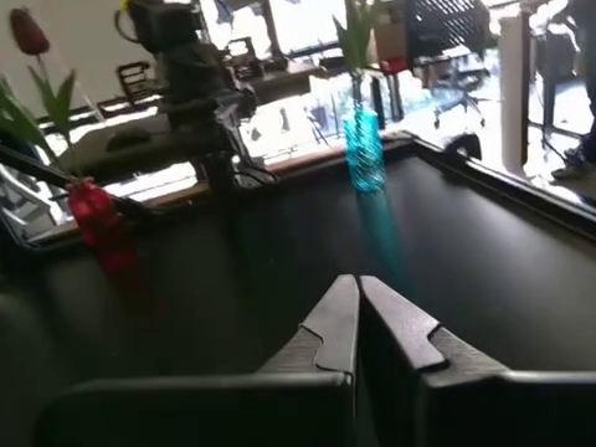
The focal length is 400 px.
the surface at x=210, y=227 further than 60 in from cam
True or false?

False.

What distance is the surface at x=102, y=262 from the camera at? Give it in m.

It's about 0.595 m away.

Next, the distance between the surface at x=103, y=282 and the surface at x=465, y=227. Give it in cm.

48.9 cm or so.

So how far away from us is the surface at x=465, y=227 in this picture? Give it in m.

Roughly 0.481 m.

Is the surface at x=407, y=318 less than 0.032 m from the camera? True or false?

False.

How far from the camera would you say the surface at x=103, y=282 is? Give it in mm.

I'd say 578 mm.

